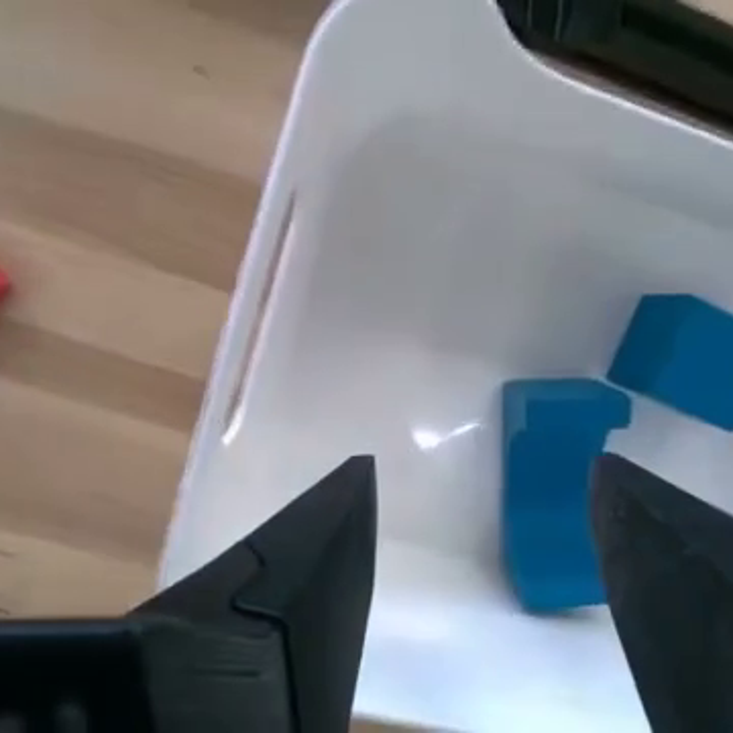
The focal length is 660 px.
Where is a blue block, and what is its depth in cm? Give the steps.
Position in the image: (693, 357)
Edge pixels: (671, 406), (715, 308)
Span in the image = √((715 - 671)² + (406 - 308)²) = 107 px
True span ≈ 2.9 cm
Distance from the camera = focal length × true span / span in the image = 660 × 2.9 / 107 = 17.9 cm
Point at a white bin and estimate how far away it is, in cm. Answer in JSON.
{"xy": [489, 200], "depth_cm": 19.9}
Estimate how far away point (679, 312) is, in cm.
18.4
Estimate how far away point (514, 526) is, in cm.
19.8
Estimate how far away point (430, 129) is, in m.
0.191
